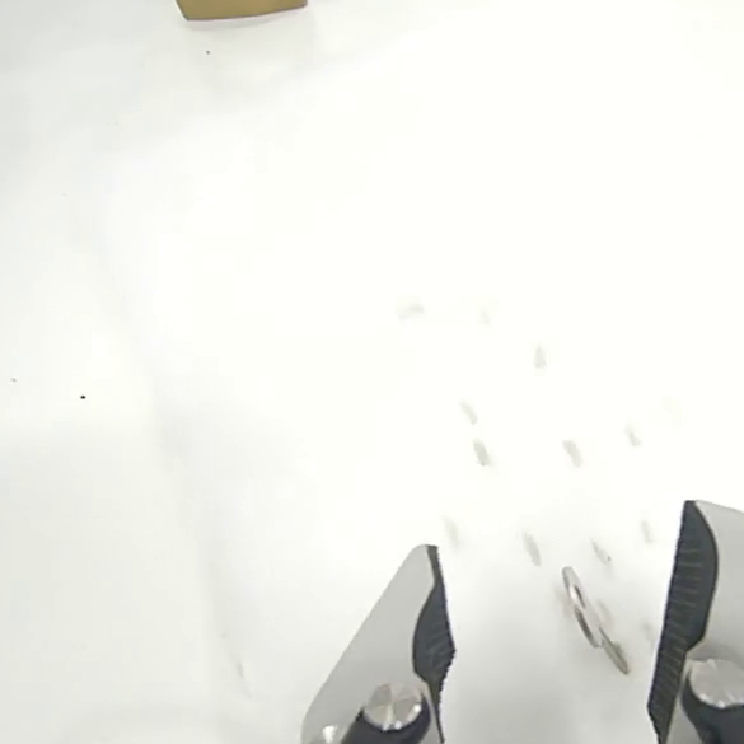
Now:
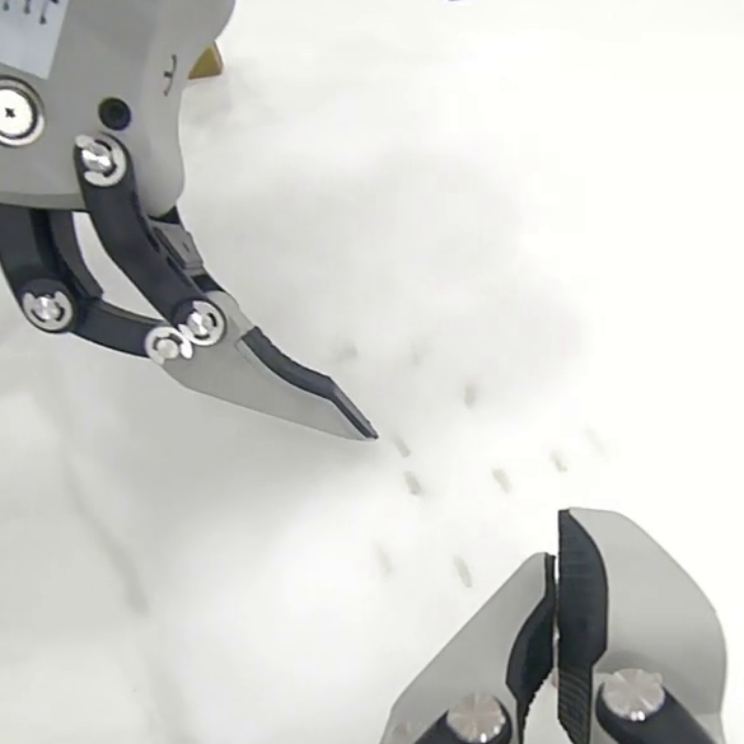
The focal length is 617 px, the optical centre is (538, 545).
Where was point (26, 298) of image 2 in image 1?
moved
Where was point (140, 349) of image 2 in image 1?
moved
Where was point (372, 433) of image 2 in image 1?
moved
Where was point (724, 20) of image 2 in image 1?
out of view
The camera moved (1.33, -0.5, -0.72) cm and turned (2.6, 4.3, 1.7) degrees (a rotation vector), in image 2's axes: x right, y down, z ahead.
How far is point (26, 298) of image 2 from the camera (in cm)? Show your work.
Same point in image 1: it moved, so can't triangulate
Estimated depth ≈ 12.3 cm
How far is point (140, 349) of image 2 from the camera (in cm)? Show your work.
Same point in image 1: it moved, so can't triangulate
Estimated depth ≈ 13.8 cm
